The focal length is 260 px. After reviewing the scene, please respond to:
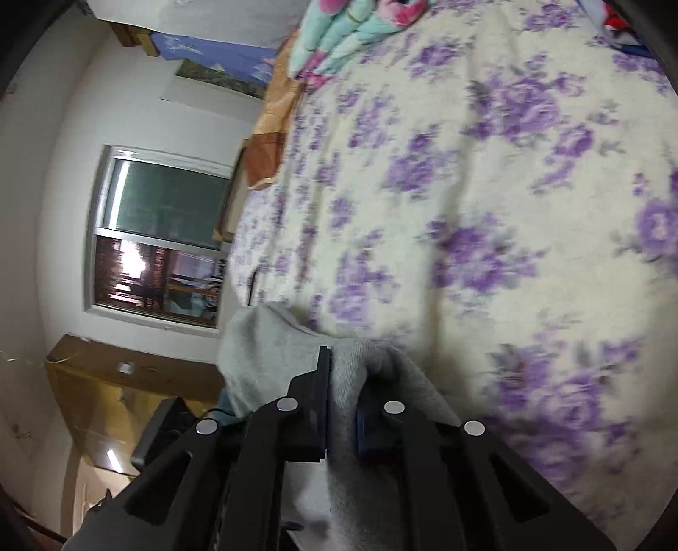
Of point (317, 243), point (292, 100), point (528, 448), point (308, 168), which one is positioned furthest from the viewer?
point (292, 100)

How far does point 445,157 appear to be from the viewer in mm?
122

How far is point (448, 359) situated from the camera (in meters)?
0.113

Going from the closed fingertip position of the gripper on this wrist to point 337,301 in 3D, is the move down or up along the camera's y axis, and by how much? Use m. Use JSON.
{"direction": "up", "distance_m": 0.026}

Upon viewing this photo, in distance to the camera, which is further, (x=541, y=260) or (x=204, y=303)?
(x=204, y=303)

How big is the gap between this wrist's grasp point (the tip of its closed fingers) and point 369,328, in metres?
0.039

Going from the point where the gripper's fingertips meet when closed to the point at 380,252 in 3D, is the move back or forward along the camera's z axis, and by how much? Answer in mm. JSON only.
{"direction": "forward", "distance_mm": 32}

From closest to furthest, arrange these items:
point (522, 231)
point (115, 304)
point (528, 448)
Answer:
point (528, 448) < point (522, 231) < point (115, 304)

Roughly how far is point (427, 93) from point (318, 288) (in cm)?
19.1

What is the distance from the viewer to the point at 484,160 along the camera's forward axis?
0.345ft

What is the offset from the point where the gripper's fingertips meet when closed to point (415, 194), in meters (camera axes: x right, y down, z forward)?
(0.042, -0.091, 0.011)

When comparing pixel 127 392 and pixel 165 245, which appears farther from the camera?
pixel 165 245

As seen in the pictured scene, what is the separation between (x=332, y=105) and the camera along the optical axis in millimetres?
302

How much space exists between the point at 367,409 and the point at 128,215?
183.8 cm

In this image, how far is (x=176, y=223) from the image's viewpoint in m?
1.376

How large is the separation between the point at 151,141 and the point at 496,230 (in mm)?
1751

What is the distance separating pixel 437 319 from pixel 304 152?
13.98 inches

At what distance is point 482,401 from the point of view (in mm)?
93

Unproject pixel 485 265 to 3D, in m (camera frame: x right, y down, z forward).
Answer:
(0.066, -0.011, 0.105)

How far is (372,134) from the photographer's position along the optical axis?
0.195 m

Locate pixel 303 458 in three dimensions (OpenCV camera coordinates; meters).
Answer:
(-0.011, 0.051, 0.065)

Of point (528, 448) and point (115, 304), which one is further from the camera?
point (115, 304)

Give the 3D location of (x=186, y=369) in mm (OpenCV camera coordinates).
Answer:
(-1048, 554, 1502)

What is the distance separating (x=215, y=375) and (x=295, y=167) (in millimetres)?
1626

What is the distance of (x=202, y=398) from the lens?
1.324 meters

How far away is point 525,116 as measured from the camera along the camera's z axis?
0.083 m

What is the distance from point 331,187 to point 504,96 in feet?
0.640
